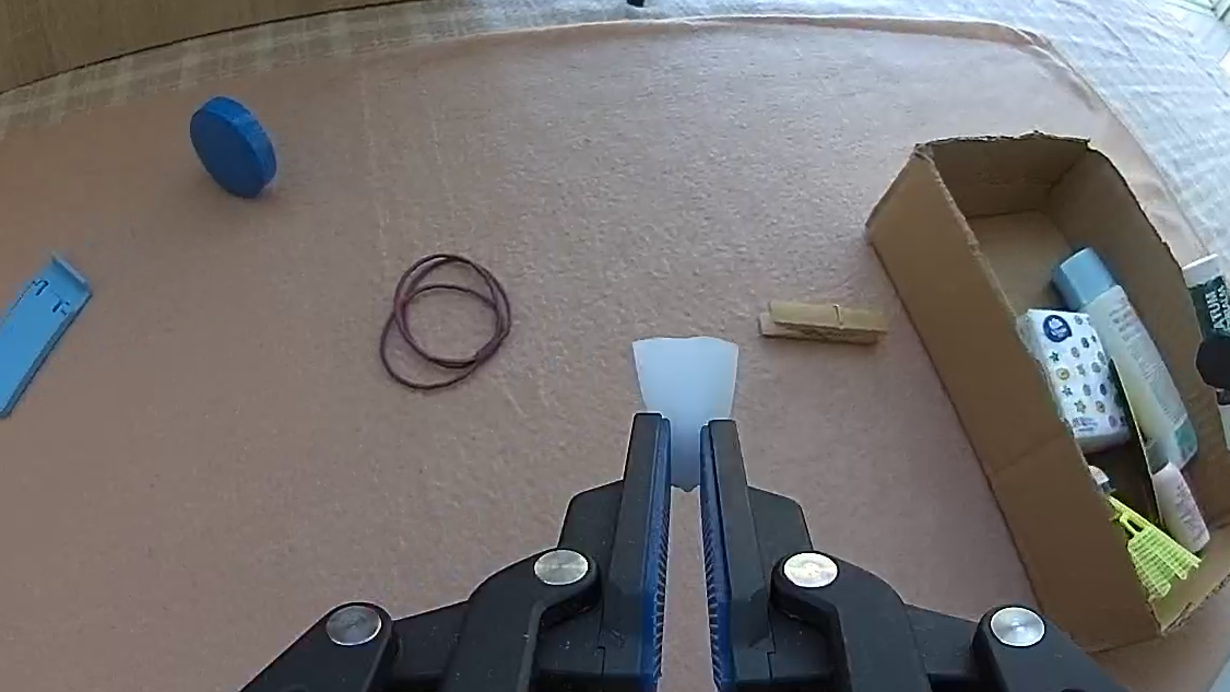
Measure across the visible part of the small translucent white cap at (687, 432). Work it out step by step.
Physical size ~ 3.0 cm
Edge pixels: (685, 338), (689, 491)
Size in pixels = sqrt((689 - 685)**2 + (491 - 338)**2) = 153 px
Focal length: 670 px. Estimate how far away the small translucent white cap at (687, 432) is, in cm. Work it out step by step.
Distance from the camera = focal length * physical size / size in pixels = 670 * 3.0 / 153 = 13.1 cm
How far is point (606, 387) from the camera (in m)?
0.27
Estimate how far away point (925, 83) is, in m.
0.47
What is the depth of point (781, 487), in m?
0.26
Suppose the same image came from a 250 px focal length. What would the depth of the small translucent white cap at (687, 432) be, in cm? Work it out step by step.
Distance from the camera = focal length * physical size / size in pixels = 250 * 3.0 / 153 = 4.9 cm
